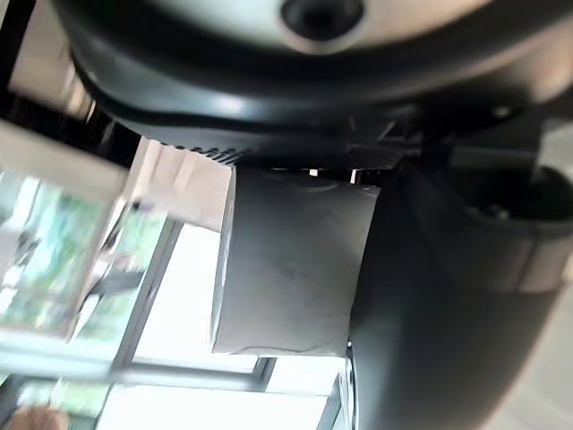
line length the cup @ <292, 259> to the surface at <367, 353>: 32 millimeters
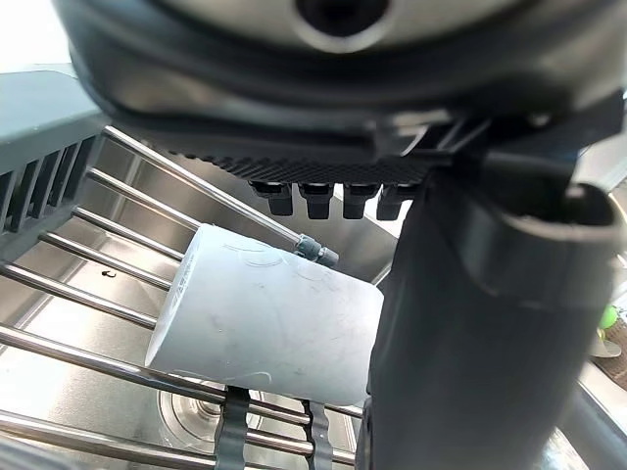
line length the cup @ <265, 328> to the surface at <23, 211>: 132 millimeters
